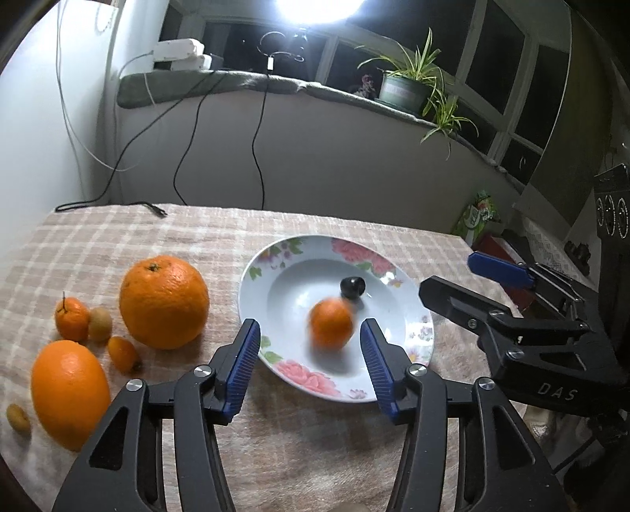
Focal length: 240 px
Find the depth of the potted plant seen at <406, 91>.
0.513 meters
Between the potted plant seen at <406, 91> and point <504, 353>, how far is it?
0.704 meters
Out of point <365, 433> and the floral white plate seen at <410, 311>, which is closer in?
Point <365, 433>
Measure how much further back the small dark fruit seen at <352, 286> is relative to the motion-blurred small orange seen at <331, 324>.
0.061 meters
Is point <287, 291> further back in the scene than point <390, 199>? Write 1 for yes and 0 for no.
0
